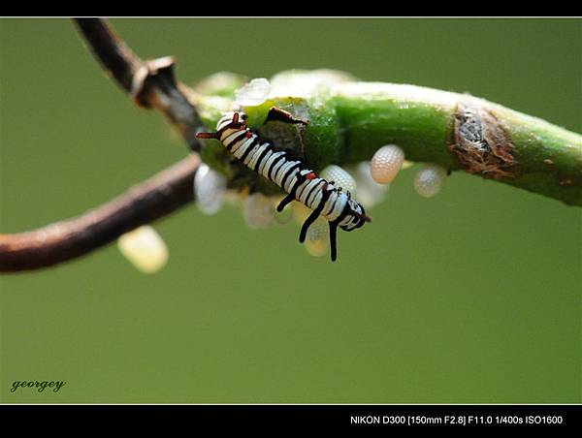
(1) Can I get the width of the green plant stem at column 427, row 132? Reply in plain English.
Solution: The estimated width of the green plant stem at column 427, row 132 is 0.1 inches.
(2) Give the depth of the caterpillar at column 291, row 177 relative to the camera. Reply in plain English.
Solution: Along the camera's viewing axis, the caterpillar at column 291, row 177 is 1.8 inches out.
